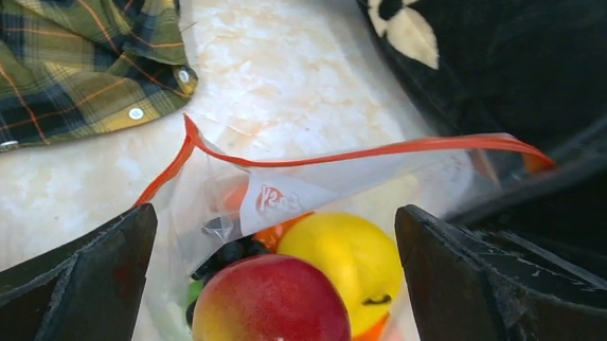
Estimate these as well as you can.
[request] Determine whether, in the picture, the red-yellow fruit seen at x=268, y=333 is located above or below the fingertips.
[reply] below
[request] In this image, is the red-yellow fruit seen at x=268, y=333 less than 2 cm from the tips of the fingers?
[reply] no
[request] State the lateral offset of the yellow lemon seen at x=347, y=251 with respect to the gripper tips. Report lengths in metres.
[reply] 0.043 m right
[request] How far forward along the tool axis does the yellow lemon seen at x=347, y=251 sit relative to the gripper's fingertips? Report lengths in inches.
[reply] 1.5 in
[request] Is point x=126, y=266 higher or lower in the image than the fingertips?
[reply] lower
